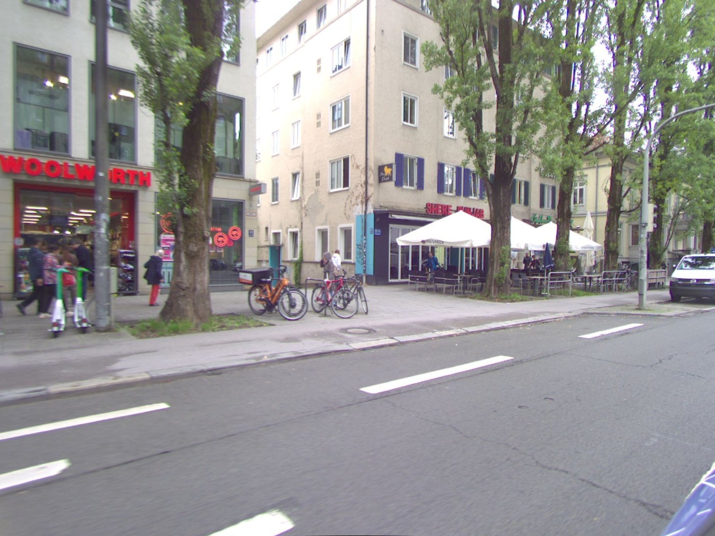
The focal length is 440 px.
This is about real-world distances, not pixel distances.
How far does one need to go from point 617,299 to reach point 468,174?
11.4 metres

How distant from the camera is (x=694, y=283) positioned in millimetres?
17211

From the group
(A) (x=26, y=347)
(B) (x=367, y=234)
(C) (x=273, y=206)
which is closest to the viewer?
(A) (x=26, y=347)

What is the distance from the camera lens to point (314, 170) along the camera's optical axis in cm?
2547

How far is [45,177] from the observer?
44.0 feet

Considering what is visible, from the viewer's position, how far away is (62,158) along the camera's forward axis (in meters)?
13.7

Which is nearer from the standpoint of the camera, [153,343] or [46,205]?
[153,343]

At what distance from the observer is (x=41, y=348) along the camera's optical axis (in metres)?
6.98

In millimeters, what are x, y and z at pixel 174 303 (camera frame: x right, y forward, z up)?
(-3838, 9352, -722)

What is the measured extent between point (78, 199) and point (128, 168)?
11.5ft

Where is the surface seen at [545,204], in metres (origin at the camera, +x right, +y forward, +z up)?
(13.06, 30.68, 4.27)

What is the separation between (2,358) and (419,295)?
12.8 metres

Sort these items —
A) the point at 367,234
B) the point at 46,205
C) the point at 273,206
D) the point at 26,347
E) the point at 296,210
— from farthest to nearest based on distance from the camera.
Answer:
the point at 273,206 > the point at 296,210 > the point at 367,234 > the point at 46,205 > the point at 26,347

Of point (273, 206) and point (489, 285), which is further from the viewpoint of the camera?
point (273, 206)

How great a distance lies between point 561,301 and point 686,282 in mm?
6002

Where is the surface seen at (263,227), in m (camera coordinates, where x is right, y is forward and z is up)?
(-6.50, 30.92, 2.74)

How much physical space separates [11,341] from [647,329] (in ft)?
40.8

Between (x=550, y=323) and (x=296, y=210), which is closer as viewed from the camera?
(x=550, y=323)

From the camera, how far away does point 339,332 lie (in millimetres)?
8961

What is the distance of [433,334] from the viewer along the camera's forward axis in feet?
30.3

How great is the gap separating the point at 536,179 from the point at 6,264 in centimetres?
2865

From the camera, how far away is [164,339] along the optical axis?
7.90 m

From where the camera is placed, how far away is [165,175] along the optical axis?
8795 mm
